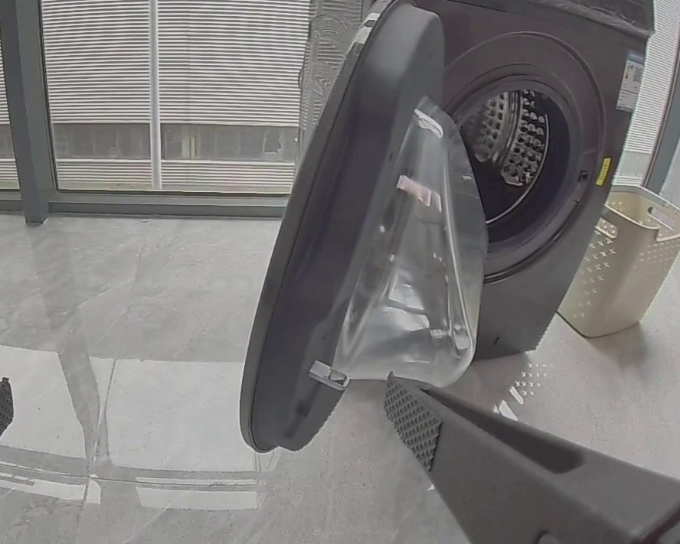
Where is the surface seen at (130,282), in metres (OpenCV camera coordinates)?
(-0.528, 0.044, 0.935)

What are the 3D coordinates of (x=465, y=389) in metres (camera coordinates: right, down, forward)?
(0.281, 0.257, 0.907)

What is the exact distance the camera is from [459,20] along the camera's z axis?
0.504m

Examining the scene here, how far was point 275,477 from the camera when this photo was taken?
649 mm

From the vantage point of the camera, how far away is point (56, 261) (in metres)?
0.922

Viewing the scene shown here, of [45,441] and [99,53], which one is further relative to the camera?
[99,53]

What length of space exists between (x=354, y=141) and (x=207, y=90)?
1108mm

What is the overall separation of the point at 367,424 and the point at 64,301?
73.6 cm

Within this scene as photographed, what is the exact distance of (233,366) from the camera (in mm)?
813

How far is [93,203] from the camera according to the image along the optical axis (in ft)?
3.730

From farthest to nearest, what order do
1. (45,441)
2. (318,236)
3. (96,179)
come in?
(96,179)
(45,441)
(318,236)

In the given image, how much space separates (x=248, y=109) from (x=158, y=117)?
0.300m

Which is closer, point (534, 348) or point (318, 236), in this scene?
point (318, 236)

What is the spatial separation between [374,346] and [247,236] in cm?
99.7

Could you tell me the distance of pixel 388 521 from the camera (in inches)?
25.00

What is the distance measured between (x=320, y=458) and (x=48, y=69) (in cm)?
130.0

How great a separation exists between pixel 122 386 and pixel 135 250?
0.496 metres

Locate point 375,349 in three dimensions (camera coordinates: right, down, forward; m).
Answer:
(0.028, 0.059, 0.318)

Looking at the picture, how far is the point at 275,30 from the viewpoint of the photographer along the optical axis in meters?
1.078

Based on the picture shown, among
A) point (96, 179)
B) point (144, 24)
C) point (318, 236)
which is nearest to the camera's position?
point (318, 236)

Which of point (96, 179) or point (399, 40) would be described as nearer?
point (399, 40)

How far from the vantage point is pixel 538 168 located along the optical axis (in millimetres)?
793

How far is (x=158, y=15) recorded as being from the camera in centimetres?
93.2
